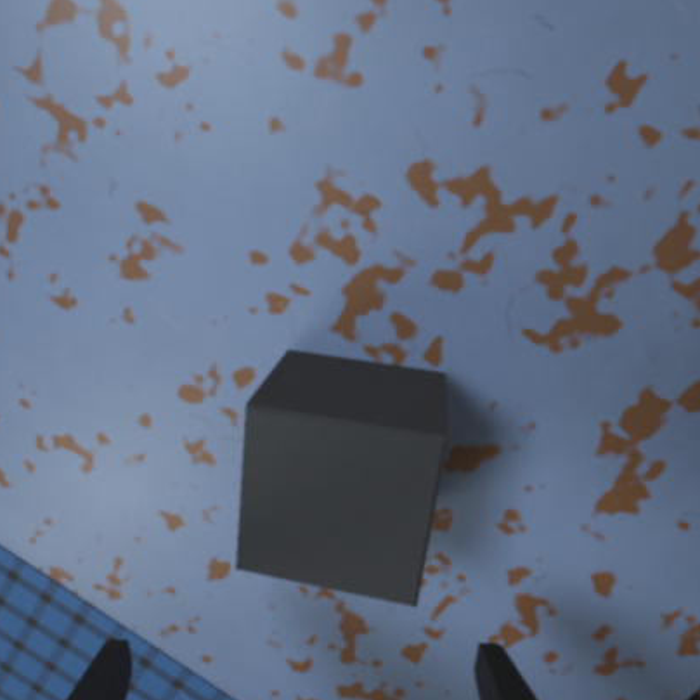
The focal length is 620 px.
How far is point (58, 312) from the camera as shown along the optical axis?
143 millimetres

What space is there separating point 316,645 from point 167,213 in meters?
0.115

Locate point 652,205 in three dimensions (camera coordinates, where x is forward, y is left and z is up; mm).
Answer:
(121, -56, 27)

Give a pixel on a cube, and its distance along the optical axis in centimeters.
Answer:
[342,475], 10.7 centimeters

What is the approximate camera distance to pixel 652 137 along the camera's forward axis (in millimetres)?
118

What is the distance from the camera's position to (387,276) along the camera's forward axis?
13.1cm

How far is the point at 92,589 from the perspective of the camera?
0.546ft

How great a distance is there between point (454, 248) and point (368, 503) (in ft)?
0.178

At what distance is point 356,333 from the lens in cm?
13.5

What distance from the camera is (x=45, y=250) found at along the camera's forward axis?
0.139 metres

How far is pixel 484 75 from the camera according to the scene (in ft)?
0.388

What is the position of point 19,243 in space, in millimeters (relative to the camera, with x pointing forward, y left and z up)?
(139, 77, 25)

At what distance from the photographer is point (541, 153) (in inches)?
4.76
